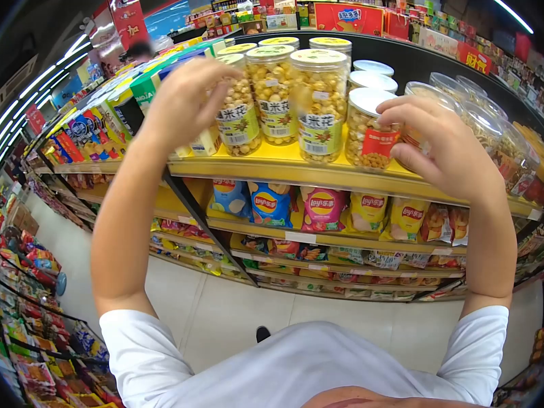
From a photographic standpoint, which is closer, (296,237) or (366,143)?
(366,143)

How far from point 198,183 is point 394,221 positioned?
0.663 metres

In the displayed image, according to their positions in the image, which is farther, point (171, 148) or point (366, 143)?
point (366, 143)

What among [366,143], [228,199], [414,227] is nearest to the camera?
[366,143]

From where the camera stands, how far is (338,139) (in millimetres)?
357

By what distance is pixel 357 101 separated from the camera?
0.284 meters

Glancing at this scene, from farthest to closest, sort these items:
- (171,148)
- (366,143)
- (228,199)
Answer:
(228,199)
(366,143)
(171,148)

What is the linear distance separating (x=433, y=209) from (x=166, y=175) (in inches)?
31.44

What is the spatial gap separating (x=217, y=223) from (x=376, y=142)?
0.567 metres

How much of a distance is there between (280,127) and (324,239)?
0.376 m

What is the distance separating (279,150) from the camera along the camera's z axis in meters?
0.430

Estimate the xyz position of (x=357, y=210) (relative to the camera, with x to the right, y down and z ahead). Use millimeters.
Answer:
(235, 17, 544)

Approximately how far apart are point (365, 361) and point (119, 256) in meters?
0.384

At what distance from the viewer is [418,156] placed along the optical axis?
17.6cm

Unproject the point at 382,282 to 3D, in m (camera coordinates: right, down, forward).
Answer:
(0.585, 0.415, 0.941)

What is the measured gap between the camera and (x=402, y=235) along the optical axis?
1.689ft

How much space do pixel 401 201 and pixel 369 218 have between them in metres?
0.106

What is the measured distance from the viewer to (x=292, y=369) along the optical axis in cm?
23.1

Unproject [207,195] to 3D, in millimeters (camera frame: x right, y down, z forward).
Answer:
(-256, -35, 806)

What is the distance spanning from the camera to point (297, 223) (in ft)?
2.188

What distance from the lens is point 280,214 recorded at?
588 millimetres

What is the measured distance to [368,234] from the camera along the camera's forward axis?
57.8 cm

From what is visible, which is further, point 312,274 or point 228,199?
point 312,274
